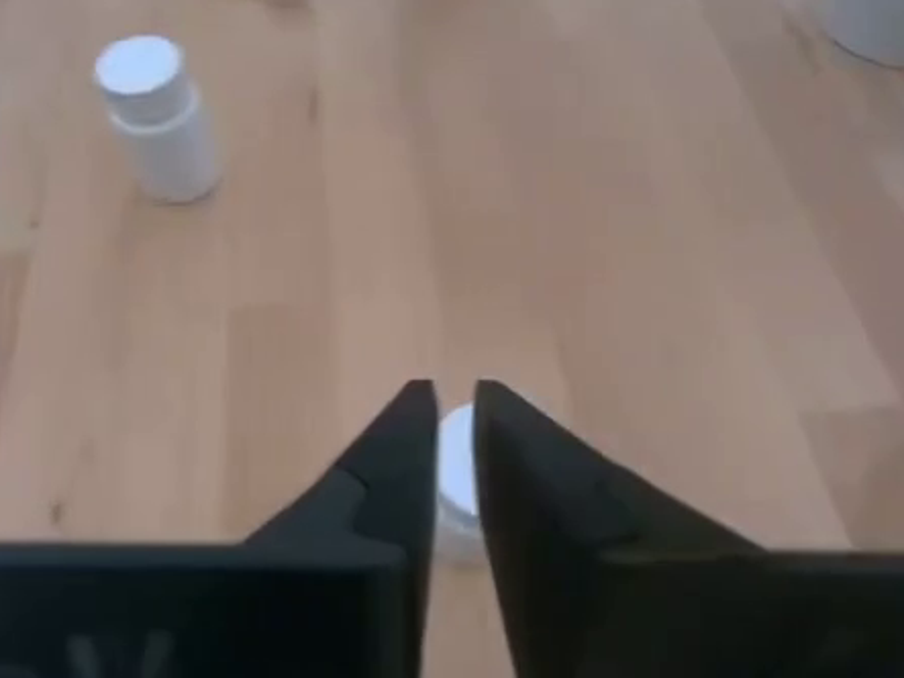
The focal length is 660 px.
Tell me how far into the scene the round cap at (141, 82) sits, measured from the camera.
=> approximately 26.7 cm
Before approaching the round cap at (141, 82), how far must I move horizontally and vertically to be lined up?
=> 11.1 cm to the left and 4.8 cm up
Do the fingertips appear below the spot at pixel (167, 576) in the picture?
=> no
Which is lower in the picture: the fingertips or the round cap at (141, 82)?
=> the fingertips
